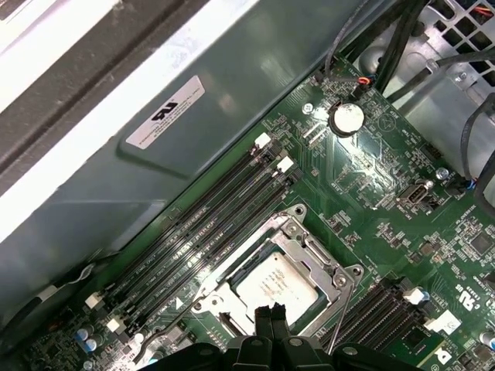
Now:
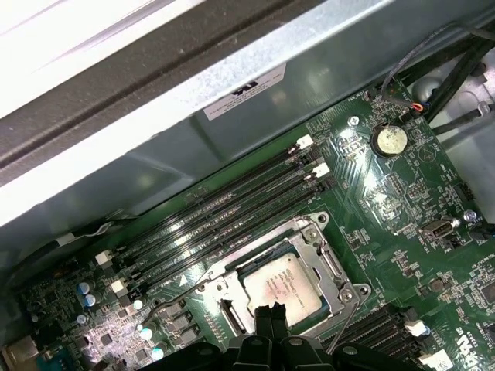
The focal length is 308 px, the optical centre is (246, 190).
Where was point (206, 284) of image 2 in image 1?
[201, 301]
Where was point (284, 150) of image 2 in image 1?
[246, 152]
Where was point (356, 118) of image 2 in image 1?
[310, 105]
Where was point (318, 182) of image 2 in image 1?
[286, 176]
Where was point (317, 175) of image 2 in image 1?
[282, 170]
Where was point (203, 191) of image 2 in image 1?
[177, 211]
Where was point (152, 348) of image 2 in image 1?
out of view
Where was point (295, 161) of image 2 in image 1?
[260, 161]
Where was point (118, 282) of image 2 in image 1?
[113, 321]
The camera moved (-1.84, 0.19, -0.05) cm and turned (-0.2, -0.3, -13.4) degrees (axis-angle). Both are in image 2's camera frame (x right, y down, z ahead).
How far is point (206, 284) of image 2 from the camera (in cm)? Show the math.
In image 1: (201, 301)
Lens distortion: small
With the camera's turn undone = (201, 301) rotated by (0.2, 0.3, 13.4) degrees = (178, 286)
Disparity in x = 178 - 206 = -28 px
Pixels from centre = 178 - 246 = -68 px
Depth = (focal length * move right - pixels from centre * move ahead) / disparity = (308 * (-1.84) - (-68) * (-0.05)) / (-28) = (-566.72 - 3.4) / (-28) = -570.12 / (-28) = 20.4 cm
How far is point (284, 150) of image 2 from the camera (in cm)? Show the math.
In image 1: (246, 152)
Lens distortion: small
With the camera's turn undone = (246, 152) rotated by (0.2, 0.3, 13.4) degrees = (257, 152)
Disparity in x = 257 - 284 = -27 px
Pixels from centre = 257 - 246 = 11 px
Depth = (focal length * move right - pixels from centre * move ahead) / disparity = (308 * (-1.84) - 11 * (-0.05)) / (-27) = (-566.72 - (-0.55)) / (-27) = -566.17 / (-27) = 21.0 cm
